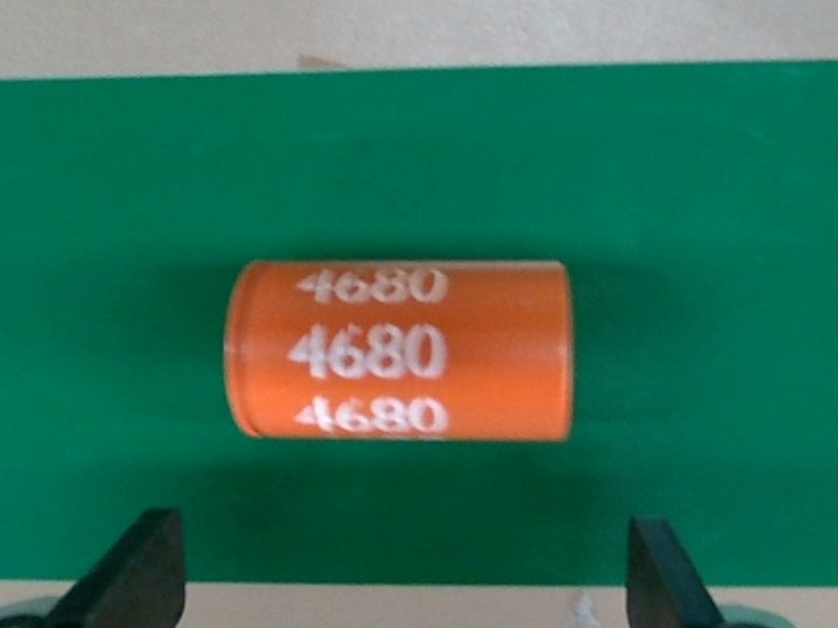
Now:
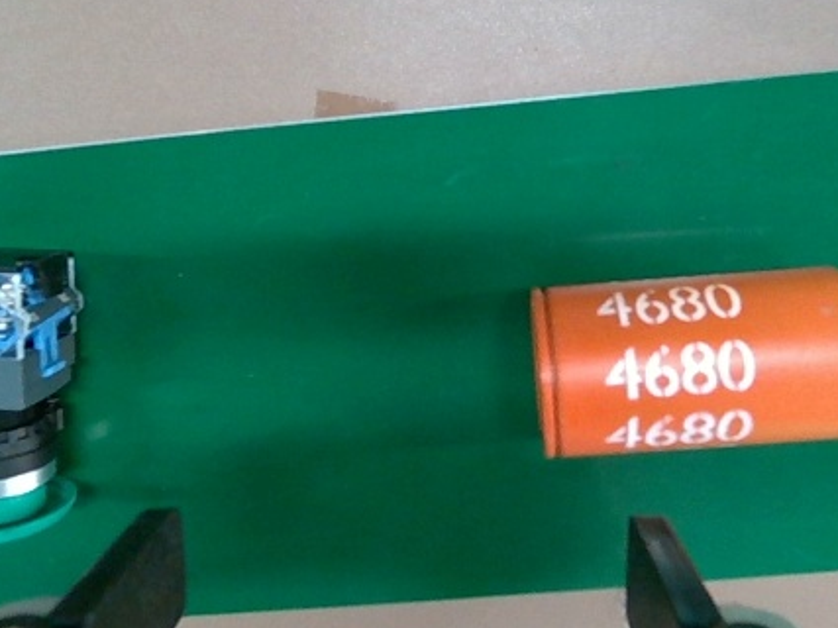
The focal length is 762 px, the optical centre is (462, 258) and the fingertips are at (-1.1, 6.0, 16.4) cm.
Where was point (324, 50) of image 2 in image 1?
[309, 13]
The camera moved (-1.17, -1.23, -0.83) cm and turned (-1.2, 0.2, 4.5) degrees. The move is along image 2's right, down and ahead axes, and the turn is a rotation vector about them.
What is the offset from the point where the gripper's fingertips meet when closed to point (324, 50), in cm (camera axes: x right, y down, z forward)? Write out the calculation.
In image 1: (309, 13)
Lens distortion: small
Corrected for the turn = (309, 13) rotated by (1.2, -0.2, -4.5) degrees = (286, 8)
Parallax in y = 8 − 50 = -42 px
Pixels from centre = 8 − 258 = -250 px
Depth = (focal length × move down − pixels from centre × move ahead) / parallax = (762 × (-1.23) − (-250) × (-0.83)) / (-42) = (-937.26 − 207.5) / (-42) = -1144.76 / (-42) = 27.3 cm
Right of the camera = (x − centre x) × depth / focal length = (324 − 462) × 27.3 / 762 = -4.9 cm
Down from the camera = (y − centre y) × depth / focal length = (50 − 258) × 27.3 / 762 = -7.5 cm
From the fingertips = (right, down, depth) − fingertips = (-4.9, -7.5, 27.3) − (-1.1, 6.0, 16.4) = (-3.8, -13.5, 10.9) cm
If I closed now, would that point be between the fingertips? no
